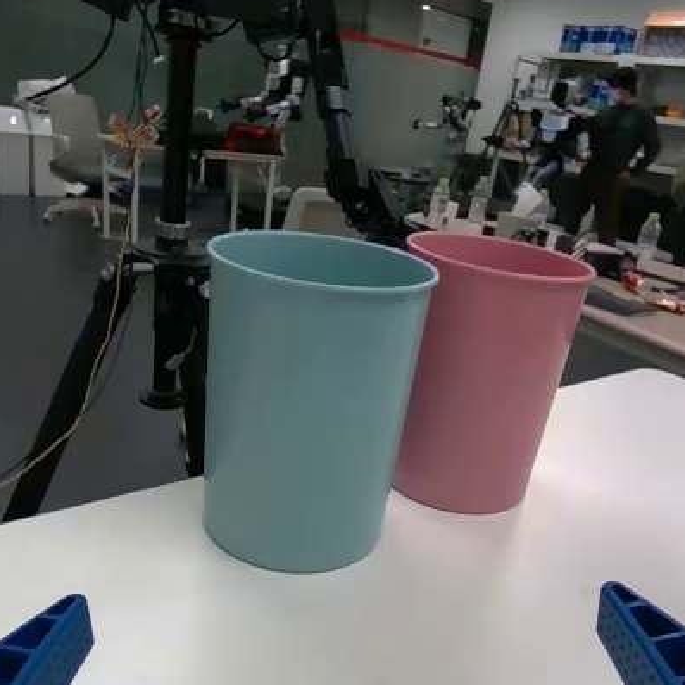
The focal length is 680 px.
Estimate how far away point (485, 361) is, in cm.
54.8
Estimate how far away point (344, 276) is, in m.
0.56
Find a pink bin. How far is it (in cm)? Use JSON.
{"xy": [489, 366], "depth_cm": 55.0}
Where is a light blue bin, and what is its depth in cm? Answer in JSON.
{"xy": [306, 394], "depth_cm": 43.7}
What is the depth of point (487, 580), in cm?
52.4
